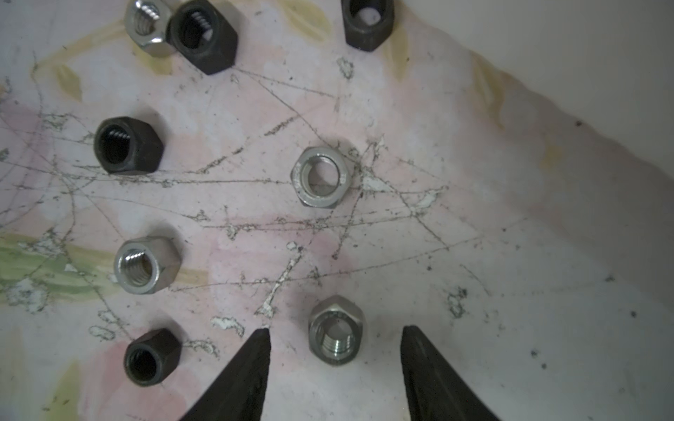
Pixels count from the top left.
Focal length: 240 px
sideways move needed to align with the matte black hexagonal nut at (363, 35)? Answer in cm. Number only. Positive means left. -1.1
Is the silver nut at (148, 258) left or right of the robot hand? left
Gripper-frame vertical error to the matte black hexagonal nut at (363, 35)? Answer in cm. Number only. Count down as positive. -10.3
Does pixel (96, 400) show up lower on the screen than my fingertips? yep
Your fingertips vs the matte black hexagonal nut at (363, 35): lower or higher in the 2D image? lower
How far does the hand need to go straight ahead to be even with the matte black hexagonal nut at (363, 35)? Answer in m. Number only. 0.053
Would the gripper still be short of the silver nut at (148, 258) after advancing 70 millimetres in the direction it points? nope
